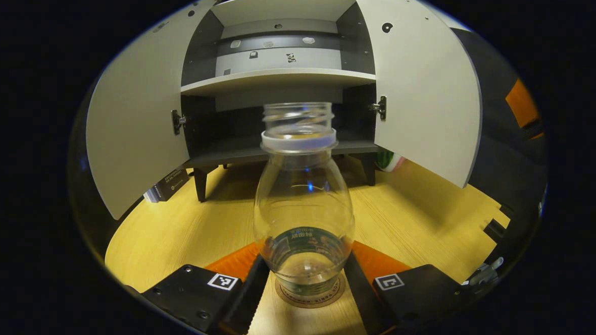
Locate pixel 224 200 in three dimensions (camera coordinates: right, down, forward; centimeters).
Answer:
(-19.0, 9.4, 37.8)

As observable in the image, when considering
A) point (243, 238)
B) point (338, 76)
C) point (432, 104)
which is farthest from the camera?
point (338, 76)

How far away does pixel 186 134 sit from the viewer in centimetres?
29.8

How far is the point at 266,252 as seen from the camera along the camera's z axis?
90 mm

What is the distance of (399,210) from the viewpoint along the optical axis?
299 mm

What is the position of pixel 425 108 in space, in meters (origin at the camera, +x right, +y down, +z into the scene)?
(0.204, -0.111, 0.184)

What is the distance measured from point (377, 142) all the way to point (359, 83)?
19.3 centimetres

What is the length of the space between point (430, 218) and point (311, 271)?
1.101 ft

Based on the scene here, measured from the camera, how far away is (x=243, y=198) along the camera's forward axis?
1.266 feet

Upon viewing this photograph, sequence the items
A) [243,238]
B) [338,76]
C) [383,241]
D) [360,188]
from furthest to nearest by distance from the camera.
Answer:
[360,188] > [338,76] > [243,238] > [383,241]

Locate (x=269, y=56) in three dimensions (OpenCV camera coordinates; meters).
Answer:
(-0.114, -0.482, 0.473)

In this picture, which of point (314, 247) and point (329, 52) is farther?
point (329, 52)

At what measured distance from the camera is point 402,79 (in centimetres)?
21.2

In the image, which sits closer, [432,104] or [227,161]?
[432,104]

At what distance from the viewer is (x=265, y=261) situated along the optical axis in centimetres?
9.7

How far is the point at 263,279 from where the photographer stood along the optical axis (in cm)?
9.2

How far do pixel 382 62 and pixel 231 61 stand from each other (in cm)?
53.3

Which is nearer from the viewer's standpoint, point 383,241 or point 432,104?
point 432,104

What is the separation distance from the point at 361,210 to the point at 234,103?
53.9 cm

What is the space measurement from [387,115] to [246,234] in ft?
1.30

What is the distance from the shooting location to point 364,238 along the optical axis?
9.58 inches

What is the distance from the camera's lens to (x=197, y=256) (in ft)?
0.67

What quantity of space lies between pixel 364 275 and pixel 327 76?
1.288 feet
